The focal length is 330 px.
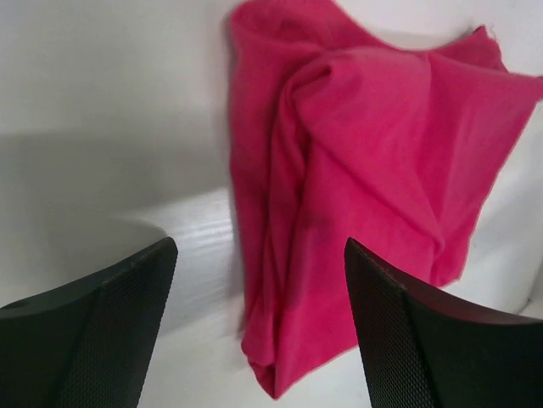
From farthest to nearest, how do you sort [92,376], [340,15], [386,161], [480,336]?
[386,161]
[340,15]
[92,376]
[480,336]

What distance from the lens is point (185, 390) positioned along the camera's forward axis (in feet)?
0.606

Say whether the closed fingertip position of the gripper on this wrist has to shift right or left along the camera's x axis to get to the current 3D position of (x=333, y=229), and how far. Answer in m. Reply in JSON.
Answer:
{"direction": "right", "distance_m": 0.038}

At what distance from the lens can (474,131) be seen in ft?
0.730

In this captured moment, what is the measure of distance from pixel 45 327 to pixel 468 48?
0.284m

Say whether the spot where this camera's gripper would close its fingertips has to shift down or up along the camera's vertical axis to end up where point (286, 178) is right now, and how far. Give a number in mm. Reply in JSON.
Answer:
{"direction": "up", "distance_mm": 30}

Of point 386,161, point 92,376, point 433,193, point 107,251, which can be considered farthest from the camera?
point 433,193

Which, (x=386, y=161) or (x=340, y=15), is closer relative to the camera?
(x=340, y=15)

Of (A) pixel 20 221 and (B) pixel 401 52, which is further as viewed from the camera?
(B) pixel 401 52

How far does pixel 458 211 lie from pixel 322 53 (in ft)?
0.642

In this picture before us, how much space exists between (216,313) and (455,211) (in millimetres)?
204

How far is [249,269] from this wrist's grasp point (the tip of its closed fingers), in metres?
0.034

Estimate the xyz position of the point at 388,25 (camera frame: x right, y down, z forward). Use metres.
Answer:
(0.067, -0.104, 0.189)

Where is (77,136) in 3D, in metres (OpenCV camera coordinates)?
(-0.067, -0.024, 0.114)

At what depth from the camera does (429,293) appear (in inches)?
3.47

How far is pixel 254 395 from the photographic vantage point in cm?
22.5

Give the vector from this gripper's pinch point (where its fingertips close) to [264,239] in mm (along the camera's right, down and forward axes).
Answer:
(2, 0, 23)

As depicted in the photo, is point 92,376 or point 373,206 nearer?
point 92,376

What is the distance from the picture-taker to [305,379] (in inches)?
10.21

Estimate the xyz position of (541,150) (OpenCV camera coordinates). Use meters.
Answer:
(0.360, -0.076, 0.439)

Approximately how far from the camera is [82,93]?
111mm

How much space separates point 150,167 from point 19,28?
5.8 cm

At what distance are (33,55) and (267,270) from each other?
0.128 meters

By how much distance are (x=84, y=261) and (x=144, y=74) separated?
7.5cm

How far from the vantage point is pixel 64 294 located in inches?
3.36

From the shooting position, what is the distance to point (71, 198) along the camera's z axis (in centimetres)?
12.0

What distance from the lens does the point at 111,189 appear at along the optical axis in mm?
127
